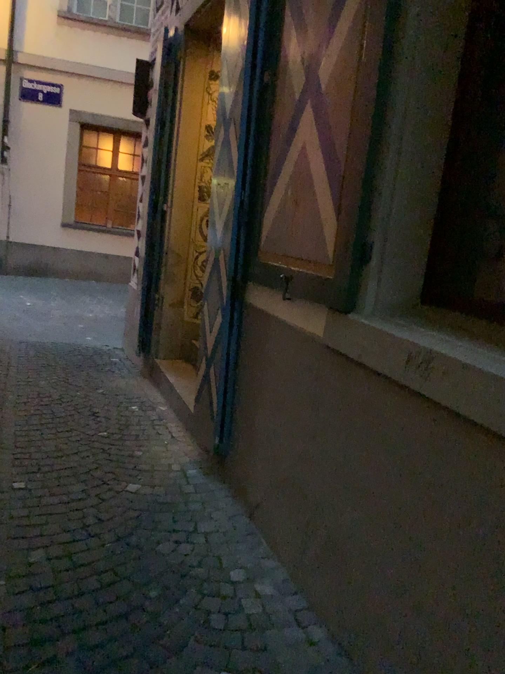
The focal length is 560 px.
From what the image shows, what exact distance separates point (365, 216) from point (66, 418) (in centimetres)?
265

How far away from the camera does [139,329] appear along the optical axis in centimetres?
477

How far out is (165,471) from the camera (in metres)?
3.06

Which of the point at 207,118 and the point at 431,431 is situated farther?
the point at 207,118

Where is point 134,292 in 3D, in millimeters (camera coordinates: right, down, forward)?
(-987, -314, 4688)

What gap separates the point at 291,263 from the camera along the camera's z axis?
7.47ft

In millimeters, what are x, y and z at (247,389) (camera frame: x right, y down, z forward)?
(-21, 291, 2705)

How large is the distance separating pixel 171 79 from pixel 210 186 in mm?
1880

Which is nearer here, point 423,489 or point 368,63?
point 423,489

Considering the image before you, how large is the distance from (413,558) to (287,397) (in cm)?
89

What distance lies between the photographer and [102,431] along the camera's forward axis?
3.54m

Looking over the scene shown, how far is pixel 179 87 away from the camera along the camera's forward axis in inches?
171

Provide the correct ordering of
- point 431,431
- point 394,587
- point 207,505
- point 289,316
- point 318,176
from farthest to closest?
point 207,505 > point 289,316 > point 318,176 > point 394,587 > point 431,431

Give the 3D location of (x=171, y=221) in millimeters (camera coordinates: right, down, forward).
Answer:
(-651, -875, 4508)

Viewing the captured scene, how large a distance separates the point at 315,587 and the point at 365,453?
1.94 feet

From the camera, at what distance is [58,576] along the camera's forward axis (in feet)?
6.78

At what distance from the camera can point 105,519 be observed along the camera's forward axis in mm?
2512

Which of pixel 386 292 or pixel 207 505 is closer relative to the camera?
pixel 386 292

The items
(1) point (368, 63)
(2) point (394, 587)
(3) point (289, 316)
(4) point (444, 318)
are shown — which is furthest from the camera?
(3) point (289, 316)

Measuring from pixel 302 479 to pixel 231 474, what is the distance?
2.78ft

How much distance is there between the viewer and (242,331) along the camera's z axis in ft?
9.06

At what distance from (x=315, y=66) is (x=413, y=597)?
1825 mm

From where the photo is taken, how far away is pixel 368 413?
1.75 meters
